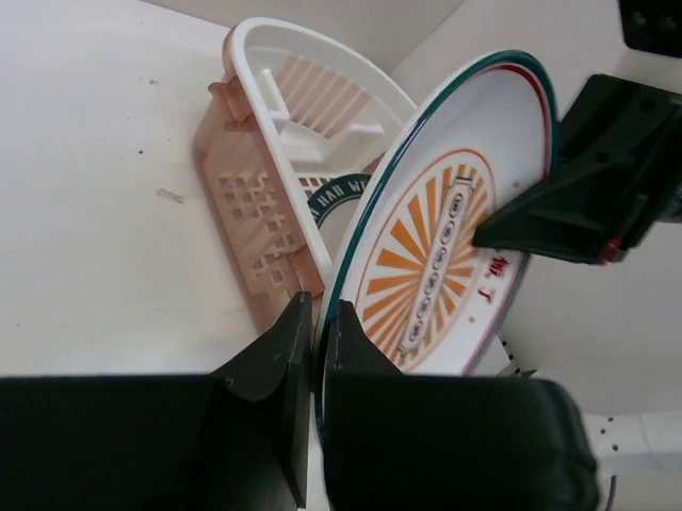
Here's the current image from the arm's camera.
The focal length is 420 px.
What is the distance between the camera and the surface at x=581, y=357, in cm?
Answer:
78.1 cm
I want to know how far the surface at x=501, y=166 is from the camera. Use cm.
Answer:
22.2 cm
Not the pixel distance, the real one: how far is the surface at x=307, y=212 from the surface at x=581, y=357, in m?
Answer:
0.680 m
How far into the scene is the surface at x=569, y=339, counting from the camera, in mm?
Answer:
791 mm
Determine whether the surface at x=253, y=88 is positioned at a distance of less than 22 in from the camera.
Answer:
yep
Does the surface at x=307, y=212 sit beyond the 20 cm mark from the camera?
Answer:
yep
